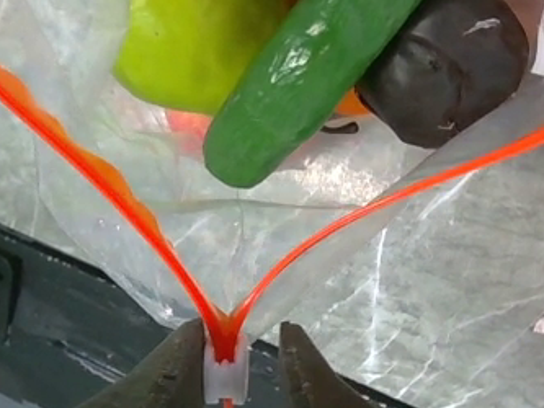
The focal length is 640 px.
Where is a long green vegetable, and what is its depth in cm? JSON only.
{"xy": [348, 2], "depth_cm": 17.6}
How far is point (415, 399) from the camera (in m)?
0.360
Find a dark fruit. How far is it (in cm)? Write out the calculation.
Position in the image: (446, 56)
Opposite edges: (401, 31), (498, 105)
Span in pixels = sqrt((498 - 401)^2 + (105 - 31)^2) = 122 px
Physical span ≈ 3.7 cm
Depth = focal length * physical span / span in pixels = 640 * 3.7 / 122 = 19.4 cm
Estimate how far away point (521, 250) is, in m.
0.316
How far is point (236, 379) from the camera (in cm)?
14.8
